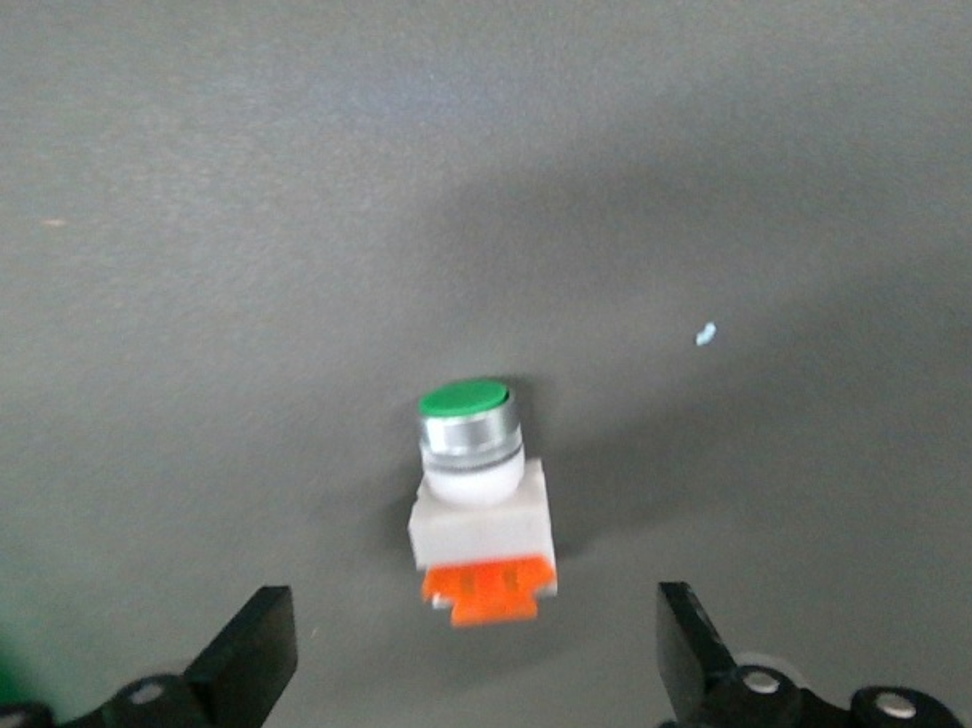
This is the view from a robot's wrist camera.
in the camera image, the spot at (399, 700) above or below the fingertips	below
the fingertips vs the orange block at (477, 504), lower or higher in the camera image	lower
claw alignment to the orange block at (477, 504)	left by 0 cm, up by 3 cm
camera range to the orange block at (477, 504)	17 cm
